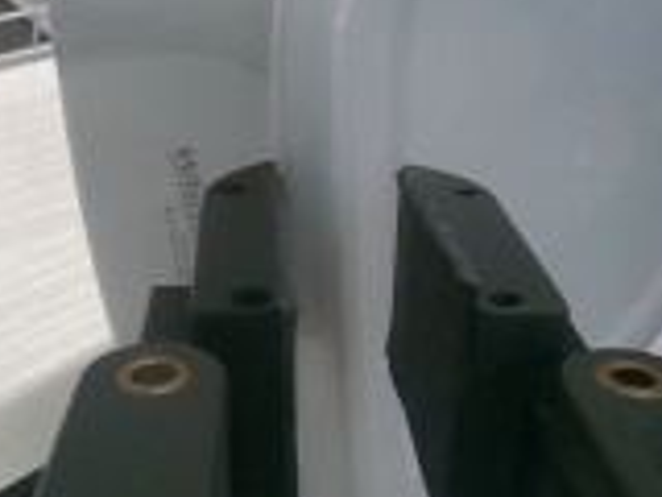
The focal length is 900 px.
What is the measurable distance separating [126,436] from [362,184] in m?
0.055

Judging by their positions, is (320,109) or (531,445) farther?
(320,109)

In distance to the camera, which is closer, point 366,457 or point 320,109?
point 320,109

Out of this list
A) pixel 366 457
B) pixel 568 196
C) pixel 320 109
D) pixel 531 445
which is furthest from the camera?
pixel 568 196

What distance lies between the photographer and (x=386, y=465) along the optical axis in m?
0.136

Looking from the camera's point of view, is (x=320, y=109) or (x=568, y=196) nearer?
(x=320, y=109)

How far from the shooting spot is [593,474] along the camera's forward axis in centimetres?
6.6

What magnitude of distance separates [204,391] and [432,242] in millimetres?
33

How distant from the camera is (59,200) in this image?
0.504 meters

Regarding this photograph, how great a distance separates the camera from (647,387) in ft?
0.246

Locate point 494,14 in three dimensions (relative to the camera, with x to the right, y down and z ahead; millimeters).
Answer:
(25, -36, 142)

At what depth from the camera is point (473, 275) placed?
0.279 feet

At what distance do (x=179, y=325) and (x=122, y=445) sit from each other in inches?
0.88

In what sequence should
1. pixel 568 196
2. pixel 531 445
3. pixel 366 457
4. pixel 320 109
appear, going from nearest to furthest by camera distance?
pixel 531 445 < pixel 320 109 < pixel 366 457 < pixel 568 196

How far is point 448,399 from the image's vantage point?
0.275 feet

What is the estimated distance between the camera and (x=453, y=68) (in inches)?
5.46

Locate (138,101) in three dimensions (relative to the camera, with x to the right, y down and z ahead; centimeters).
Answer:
(-3.4, -2.6, 15.7)

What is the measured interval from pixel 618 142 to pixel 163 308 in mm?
125

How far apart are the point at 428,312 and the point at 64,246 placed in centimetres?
41.6

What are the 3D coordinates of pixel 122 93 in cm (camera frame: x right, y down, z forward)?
(-3.8, -2.8, 16.0)

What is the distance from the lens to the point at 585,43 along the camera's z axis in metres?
0.167

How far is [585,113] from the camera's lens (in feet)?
0.573
